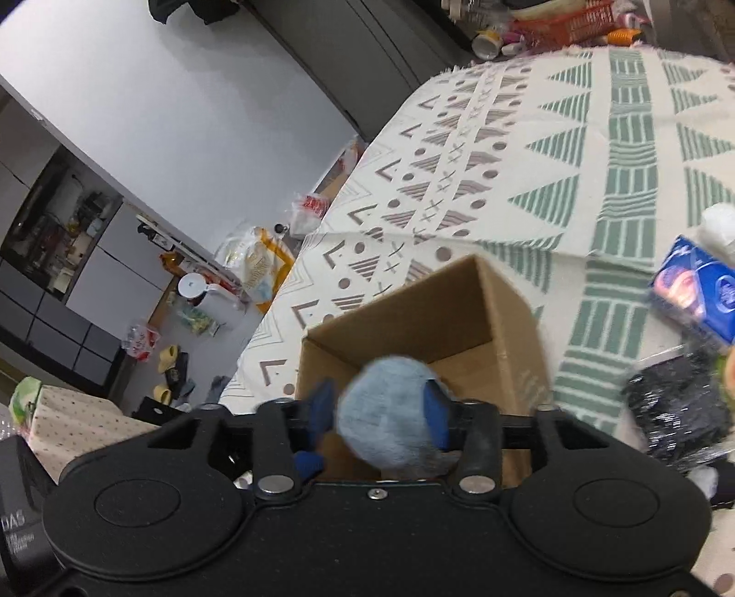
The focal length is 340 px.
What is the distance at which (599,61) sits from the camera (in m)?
0.319

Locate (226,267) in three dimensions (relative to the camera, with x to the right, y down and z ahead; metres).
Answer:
(-0.543, -0.126, 1.150)

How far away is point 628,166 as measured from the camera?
0.796 feet

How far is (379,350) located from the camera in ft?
0.875

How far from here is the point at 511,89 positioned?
397mm

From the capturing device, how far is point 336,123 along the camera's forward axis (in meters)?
1.468

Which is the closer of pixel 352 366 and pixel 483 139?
pixel 352 366

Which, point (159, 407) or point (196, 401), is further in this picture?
point (196, 401)

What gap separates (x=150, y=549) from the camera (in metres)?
0.032

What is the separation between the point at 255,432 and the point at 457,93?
0.560m

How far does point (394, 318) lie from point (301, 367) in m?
0.079

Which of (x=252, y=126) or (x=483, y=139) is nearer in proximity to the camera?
(x=483, y=139)

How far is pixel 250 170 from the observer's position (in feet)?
4.079

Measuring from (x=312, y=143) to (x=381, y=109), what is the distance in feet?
1.140

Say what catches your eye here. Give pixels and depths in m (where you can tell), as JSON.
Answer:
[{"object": "blue packet", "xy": [698, 290]}, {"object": "box", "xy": [414, 303], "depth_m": 0.223}, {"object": "blue fluffy ball", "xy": [386, 413], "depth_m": 0.197}]

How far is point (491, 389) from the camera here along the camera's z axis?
0.764 ft

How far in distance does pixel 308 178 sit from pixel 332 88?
0.458 meters

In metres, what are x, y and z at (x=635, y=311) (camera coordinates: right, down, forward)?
(0.181, 0.006, 0.191)
